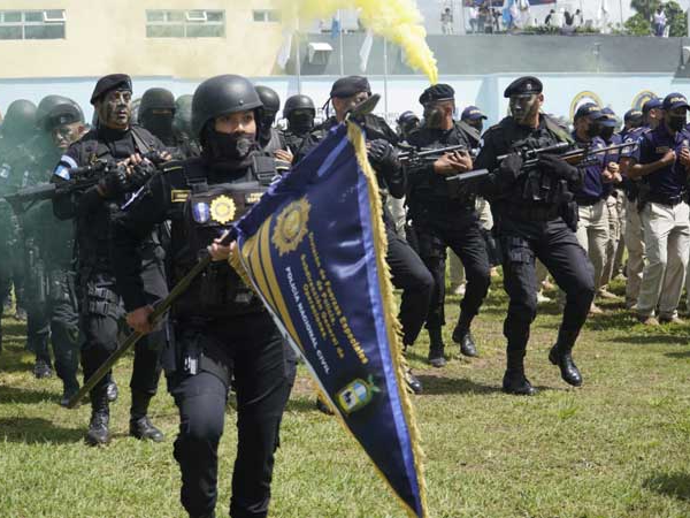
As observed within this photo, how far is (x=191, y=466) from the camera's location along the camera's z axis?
14.1 ft

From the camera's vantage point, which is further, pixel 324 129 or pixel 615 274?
pixel 615 274

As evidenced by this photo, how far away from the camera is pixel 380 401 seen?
11.4ft

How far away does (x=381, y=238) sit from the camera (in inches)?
141

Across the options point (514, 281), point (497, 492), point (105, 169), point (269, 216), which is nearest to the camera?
point (269, 216)

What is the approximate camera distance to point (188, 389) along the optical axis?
439cm

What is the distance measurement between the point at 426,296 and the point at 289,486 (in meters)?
2.73

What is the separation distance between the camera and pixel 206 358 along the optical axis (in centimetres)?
448

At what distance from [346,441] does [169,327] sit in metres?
2.59

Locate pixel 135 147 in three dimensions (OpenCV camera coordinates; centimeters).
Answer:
(-140, -74, 718)

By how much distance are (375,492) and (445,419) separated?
1906mm

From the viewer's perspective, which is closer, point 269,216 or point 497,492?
point 269,216

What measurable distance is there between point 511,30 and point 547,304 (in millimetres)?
30548

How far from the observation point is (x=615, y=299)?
14258 millimetres

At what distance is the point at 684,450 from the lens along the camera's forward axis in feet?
22.1

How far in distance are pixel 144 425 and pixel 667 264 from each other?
7.09 m

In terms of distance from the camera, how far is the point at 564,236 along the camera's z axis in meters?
8.46

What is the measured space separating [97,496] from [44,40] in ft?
88.8

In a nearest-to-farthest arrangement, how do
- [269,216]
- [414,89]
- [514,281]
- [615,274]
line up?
[269,216]
[514,281]
[615,274]
[414,89]

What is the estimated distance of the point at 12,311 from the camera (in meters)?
14.4

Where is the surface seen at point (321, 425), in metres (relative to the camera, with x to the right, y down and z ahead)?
(-0.16, 1.15, 7.43)

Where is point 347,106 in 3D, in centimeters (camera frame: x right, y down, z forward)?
(2, -112, 792)

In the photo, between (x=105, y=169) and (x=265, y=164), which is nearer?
(x=265, y=164)
